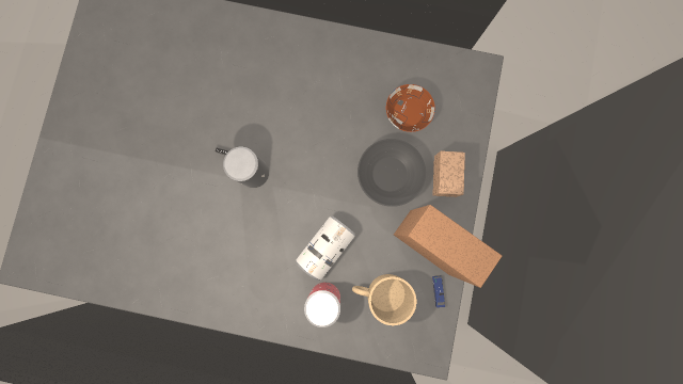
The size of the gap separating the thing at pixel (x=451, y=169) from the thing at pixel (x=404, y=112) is 60 millimeters.
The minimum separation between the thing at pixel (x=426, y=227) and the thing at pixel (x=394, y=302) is 64 millimeters.
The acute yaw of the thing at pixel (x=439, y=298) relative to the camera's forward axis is 6°.
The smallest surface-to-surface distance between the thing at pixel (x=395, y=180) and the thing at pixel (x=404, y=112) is 21 millimeters.
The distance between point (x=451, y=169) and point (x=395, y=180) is 121 millimeters.
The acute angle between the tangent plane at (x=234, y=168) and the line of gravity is 90°.
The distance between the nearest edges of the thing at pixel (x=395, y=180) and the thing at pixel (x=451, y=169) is 24 millimeters.
